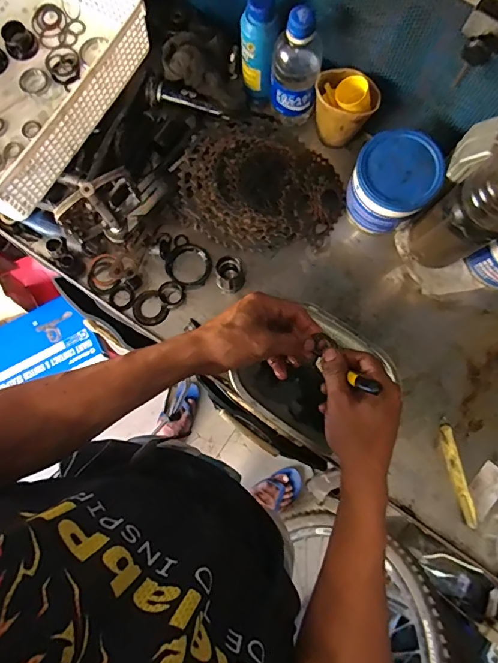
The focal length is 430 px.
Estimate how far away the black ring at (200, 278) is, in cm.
58.9
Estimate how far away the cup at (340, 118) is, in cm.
57.6
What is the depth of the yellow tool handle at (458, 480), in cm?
54.4
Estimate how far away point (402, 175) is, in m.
0.514
